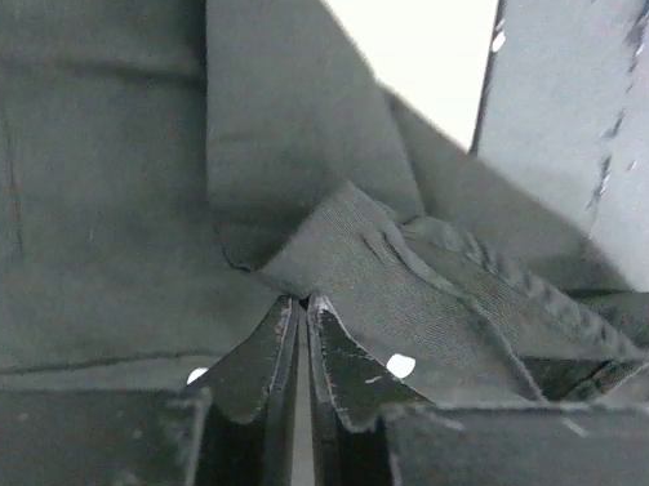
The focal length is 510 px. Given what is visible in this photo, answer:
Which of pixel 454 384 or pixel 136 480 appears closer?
pixel 136 480

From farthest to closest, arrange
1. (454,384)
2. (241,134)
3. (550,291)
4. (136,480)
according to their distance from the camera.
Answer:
(454,384) > (550,291) > (241,134) > (136,480)

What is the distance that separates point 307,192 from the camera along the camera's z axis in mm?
179

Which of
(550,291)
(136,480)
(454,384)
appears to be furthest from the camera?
(454,384)

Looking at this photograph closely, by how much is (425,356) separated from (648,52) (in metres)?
0.152

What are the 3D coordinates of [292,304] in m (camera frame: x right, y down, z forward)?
(-0.009, 0.017, 0.139)

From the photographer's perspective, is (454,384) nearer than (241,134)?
No

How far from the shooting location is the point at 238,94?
6.47 inches

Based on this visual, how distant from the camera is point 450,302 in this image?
0.174 metres

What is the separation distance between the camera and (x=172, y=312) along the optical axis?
7.56 inches

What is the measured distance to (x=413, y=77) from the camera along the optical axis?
0.189 m

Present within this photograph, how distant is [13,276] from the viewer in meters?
0.172

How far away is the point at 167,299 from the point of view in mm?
190

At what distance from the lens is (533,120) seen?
0.204 m

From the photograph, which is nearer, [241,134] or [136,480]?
[136,480]

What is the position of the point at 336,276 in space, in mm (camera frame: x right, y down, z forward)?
(3, 10, 155)

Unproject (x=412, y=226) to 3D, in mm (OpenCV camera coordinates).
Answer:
(30, -6, 178)

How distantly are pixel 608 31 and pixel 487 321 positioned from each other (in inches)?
4.87

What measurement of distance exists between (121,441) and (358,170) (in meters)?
0.159

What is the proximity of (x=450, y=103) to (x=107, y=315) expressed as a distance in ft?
0.504

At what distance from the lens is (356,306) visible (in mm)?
161

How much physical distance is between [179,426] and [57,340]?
177 mm

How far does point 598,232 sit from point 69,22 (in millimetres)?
223
